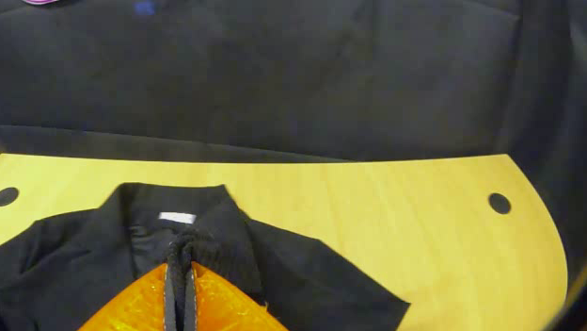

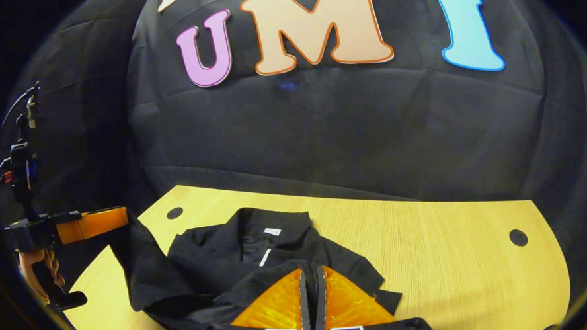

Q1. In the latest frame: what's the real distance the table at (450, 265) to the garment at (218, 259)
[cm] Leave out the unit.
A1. 40.3

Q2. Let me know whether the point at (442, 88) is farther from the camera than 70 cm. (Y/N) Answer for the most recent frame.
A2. N

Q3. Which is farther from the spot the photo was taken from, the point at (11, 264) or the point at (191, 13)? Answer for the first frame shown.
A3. point at (191, 13)

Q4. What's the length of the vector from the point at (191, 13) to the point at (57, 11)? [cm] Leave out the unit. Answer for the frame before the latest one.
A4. 29.0

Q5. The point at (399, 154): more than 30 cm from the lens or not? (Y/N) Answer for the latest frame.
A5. Y

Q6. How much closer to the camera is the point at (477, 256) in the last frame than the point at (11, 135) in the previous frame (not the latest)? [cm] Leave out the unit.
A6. 32.1

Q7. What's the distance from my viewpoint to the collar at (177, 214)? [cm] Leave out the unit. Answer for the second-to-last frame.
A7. 37.4

